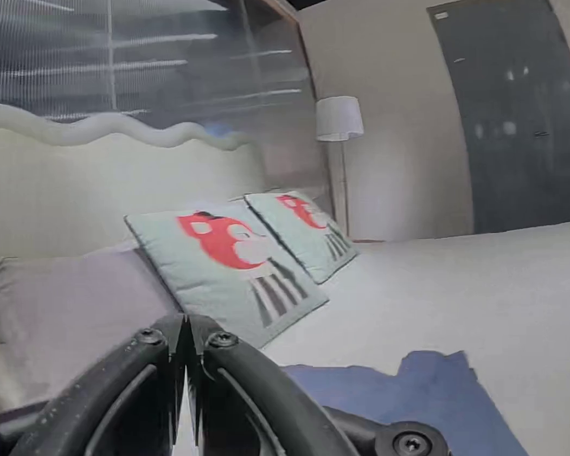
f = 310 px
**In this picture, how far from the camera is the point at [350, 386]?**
46.0 cm

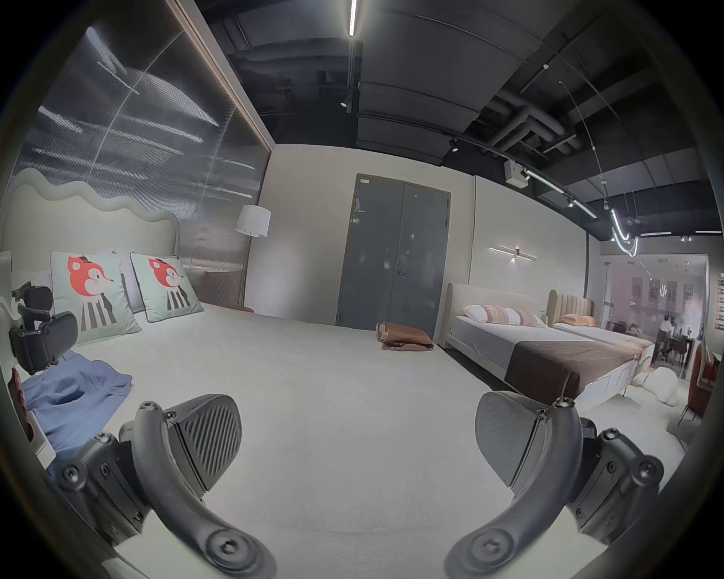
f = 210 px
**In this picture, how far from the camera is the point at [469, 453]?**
33.3 cm

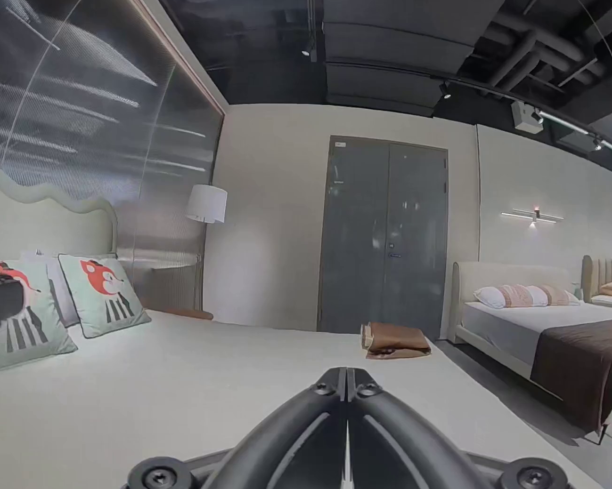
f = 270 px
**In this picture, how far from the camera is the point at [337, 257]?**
294.3 cm

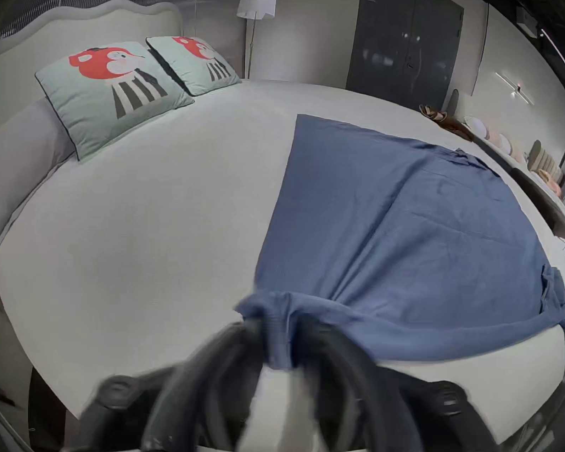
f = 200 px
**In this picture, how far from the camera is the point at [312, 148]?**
30.4 cm

